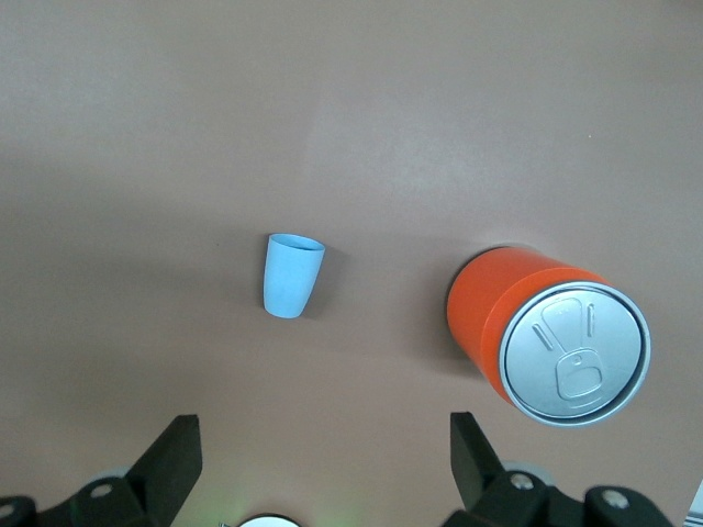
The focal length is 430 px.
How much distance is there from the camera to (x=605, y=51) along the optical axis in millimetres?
583

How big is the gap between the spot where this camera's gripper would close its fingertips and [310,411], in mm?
549

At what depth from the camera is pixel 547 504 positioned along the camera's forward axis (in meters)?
0.099

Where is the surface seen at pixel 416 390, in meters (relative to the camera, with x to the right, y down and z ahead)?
(0.100, 0.199, 0.676)

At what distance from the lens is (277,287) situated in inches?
23.07

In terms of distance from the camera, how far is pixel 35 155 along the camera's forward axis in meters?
0.599

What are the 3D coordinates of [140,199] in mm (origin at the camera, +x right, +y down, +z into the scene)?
(-311, -96, 614)

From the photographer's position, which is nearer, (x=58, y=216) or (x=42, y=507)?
(x=58, y=216)

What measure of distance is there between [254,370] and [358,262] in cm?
23.7

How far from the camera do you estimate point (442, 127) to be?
1.970ft

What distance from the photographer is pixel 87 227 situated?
62.1cm

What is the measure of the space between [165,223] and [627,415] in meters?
0.789

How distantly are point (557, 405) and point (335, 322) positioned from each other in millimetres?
323

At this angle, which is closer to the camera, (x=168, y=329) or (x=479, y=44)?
(x=479, y=44)

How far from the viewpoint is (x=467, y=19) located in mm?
573

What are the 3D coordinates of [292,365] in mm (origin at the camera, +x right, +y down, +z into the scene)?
(-96, 157, 666)

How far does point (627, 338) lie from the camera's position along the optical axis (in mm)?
448

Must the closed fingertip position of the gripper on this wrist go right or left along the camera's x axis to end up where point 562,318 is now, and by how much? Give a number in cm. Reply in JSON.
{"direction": "right", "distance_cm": 22.8}

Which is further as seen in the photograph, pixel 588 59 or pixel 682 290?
pixel 682 290

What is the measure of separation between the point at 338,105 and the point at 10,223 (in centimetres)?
50.9

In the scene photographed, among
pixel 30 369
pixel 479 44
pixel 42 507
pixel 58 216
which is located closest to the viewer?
pixel 479 44

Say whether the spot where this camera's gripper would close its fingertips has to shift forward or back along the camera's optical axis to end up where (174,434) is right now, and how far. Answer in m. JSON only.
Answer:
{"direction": "back", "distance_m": 0.026}

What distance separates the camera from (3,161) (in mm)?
600

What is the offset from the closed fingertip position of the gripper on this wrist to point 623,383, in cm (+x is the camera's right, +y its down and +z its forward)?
(30.3, 6.9, 29.4)

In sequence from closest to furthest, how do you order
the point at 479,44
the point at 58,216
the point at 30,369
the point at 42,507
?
the point at 479,44 < the point at 58,216 < the point at 30,369 < the point at 42,507

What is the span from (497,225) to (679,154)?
0.921ft

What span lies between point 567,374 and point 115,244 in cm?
62.5
